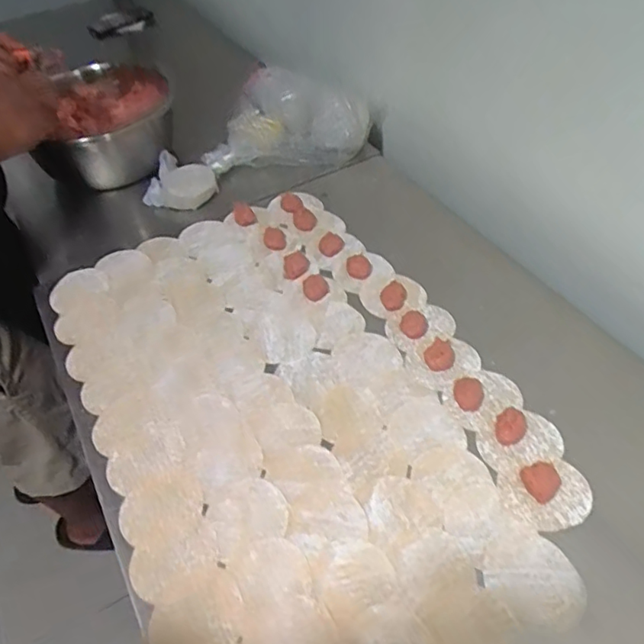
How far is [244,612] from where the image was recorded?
0.509 meters

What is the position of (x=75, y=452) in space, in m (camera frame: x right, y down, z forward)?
(-0.458, 0.243, 1.046)

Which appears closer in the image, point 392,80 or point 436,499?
point 436,499

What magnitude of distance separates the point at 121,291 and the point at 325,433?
1.264 ft

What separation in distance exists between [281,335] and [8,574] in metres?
1.171

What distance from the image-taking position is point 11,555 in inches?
55.53

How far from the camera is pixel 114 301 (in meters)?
0.804

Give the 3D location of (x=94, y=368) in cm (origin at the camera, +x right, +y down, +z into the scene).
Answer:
(-28.7, 5.9, 71.3)

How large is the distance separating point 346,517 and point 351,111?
0.657m

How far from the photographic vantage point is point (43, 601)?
137.1 cm

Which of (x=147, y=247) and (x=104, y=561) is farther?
(x=104, y=561)

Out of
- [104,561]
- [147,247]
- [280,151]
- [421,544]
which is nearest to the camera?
[421,544]

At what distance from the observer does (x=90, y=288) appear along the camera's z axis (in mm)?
824

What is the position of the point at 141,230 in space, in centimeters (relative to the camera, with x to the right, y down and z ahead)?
(-33.5, -16.9, 104.7)

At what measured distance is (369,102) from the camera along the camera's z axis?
3.145 ft

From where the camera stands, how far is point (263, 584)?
523 millimetres

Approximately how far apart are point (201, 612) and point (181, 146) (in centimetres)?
76.8

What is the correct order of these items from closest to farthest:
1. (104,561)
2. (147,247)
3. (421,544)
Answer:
(421,544)
(147,247)
(104,561)

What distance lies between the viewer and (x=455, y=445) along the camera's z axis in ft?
1.980

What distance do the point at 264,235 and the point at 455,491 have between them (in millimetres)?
471

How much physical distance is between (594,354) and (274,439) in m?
0.382

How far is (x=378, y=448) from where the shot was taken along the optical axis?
0.610m
